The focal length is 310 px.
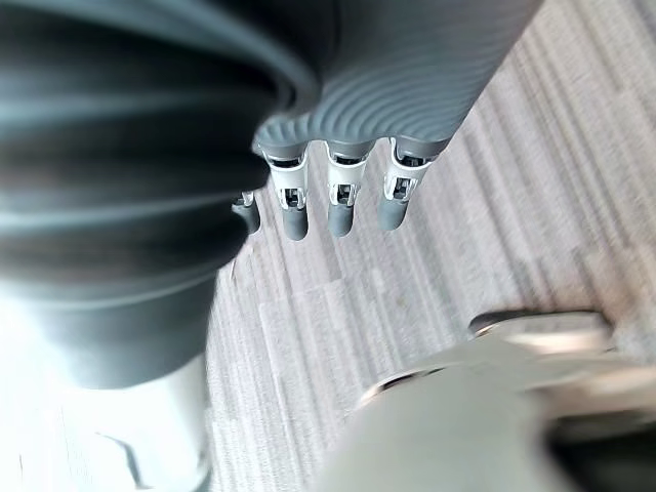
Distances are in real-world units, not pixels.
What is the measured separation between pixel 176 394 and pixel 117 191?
82 millimetres

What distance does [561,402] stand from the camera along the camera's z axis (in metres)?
0.11

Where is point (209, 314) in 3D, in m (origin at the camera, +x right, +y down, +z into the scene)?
(-0.024, 0.012, 0.067)

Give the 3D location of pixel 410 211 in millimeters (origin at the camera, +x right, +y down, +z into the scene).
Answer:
(168, -90, 576)

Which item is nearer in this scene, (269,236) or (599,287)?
(599,287)

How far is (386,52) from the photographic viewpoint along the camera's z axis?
2.05 inches

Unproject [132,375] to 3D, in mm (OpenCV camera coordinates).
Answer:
(-36, 22, 60)

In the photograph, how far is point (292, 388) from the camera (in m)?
0.69

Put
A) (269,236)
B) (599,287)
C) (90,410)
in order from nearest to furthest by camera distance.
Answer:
1. (90,410)
2. (599,287)
3. (269,236)

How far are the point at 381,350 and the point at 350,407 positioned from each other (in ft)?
0.46

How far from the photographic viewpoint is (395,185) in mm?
138

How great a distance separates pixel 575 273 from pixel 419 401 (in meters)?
0.47

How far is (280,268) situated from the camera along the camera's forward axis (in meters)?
0.71

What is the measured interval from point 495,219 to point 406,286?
18.5 centimetres

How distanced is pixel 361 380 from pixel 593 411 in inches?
21.54

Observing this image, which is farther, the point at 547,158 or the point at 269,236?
the point at 269,236

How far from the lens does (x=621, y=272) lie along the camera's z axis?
1.436 feet

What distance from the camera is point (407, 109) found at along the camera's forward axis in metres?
0.07

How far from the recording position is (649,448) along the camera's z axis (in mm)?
117

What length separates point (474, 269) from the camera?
52.4cm

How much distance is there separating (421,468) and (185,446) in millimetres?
89

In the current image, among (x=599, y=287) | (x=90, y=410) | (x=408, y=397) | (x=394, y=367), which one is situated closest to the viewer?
(x=90, y=410)

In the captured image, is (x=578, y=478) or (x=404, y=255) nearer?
(x=578, y=478)
